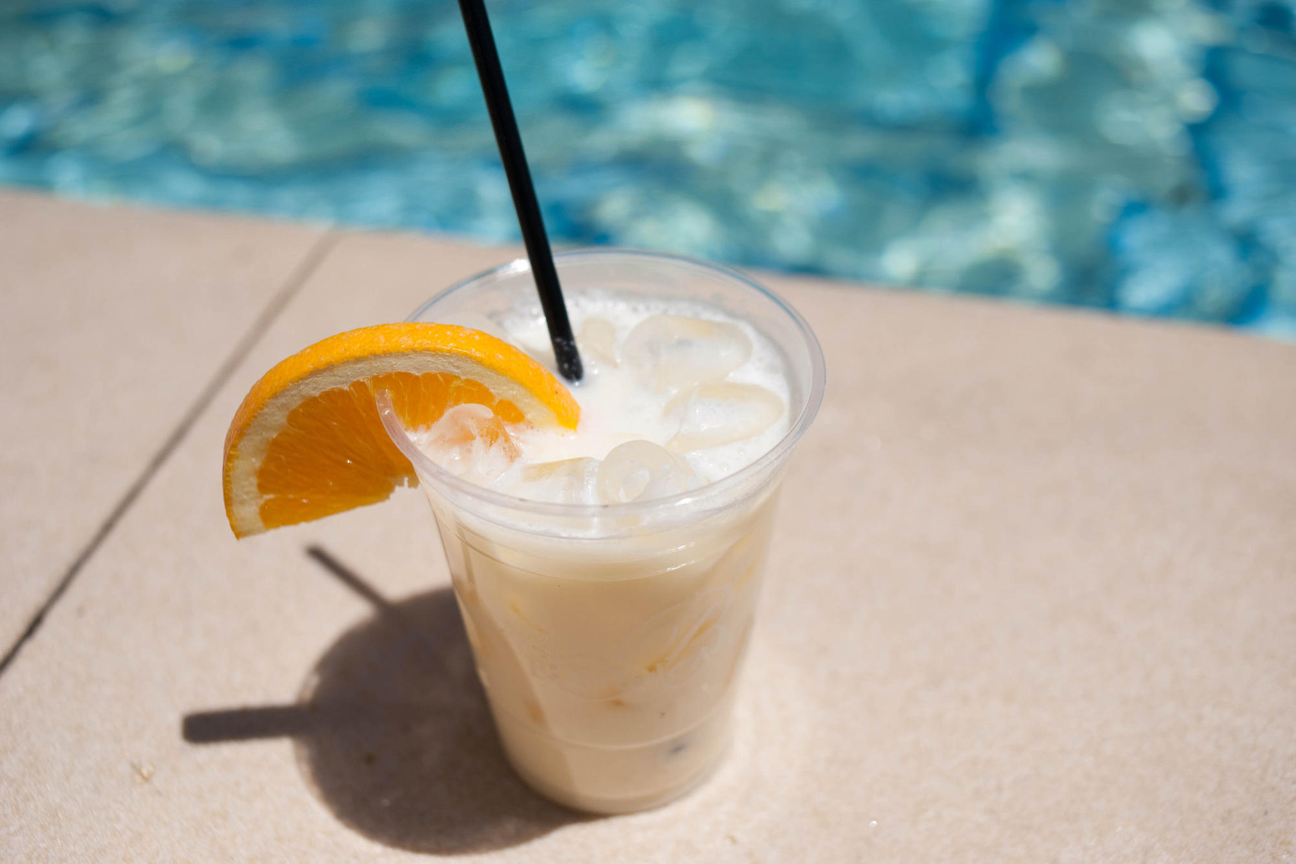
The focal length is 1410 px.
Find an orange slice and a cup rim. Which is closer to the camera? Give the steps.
Orange slice: at (343, 427), depth ~ 30.4 cm
Cup rim: at (626, 507), depth ~ 27.6 cm
Comparison: 27.6 < 30.4
Answer: cup rim
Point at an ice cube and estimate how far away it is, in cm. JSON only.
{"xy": [684, 350], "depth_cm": 32.7}
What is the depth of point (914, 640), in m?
0.40
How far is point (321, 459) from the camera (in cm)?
31.4
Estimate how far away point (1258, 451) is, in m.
0.47
